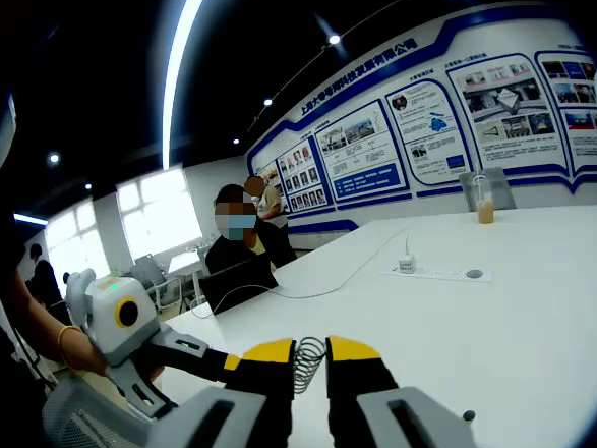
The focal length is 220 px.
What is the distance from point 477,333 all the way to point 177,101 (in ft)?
11.935

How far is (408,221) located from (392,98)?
1660 mm

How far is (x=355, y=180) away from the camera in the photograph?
8.738 ft

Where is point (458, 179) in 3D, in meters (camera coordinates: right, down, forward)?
(1.518, -0.456, 1.606)

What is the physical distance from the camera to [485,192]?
53.0cm

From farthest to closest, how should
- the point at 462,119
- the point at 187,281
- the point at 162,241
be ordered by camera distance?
the point at 162,241 → the point at 187,281 → the point at 462,119

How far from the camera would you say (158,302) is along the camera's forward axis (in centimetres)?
170.7

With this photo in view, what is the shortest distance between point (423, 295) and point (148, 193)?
5010 millimetres

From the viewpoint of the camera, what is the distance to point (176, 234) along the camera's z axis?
4.115 m

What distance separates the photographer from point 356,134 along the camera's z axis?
2387 mm

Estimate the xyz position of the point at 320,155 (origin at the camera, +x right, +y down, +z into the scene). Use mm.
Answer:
(314, -999, 2983)

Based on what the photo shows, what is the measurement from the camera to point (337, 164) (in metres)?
2.798

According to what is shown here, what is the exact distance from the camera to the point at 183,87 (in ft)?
7.183

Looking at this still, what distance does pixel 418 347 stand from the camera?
0.749ft

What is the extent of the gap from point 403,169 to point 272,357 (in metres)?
2.389

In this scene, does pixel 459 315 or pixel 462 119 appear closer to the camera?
pixel 459 315

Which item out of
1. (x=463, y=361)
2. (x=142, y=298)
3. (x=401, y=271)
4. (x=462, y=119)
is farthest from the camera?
(x=462, y=119)

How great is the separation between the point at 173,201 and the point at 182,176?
1.923 ft

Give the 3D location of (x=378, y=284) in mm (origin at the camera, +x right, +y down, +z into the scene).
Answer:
(187, 141, 461)

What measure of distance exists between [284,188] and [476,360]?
396.6 centimetres

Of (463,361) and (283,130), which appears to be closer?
(463,361)

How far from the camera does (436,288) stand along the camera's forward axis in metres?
0.348

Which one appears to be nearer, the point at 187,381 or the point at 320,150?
the point at 187,381
